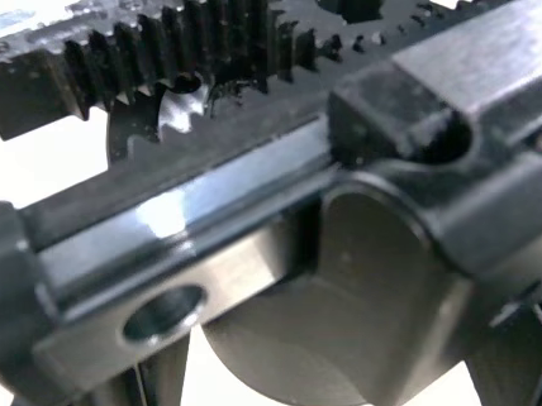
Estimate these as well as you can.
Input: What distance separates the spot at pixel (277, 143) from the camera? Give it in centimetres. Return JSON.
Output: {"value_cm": 6.4}
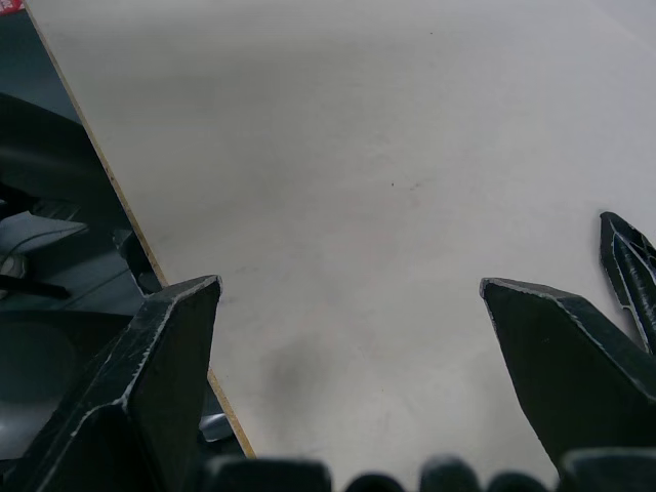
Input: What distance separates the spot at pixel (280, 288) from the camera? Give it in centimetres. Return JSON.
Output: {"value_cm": 15.8}
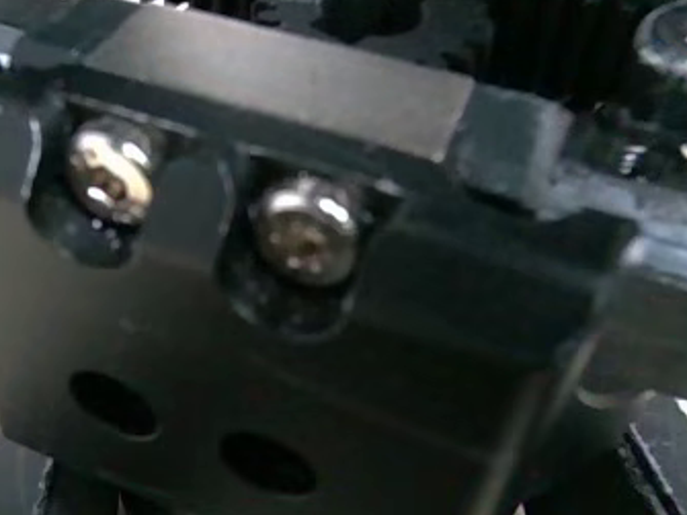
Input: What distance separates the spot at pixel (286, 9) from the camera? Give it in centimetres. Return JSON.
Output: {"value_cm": 5.9}
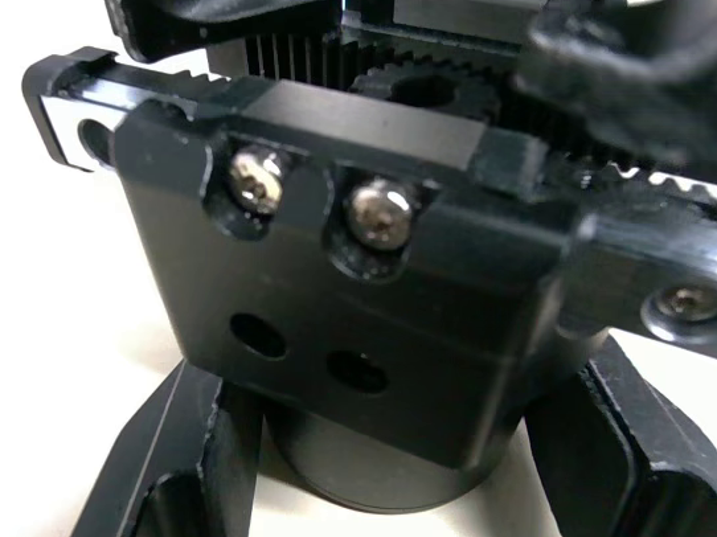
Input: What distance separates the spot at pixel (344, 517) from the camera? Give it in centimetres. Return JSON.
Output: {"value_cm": 8.2}
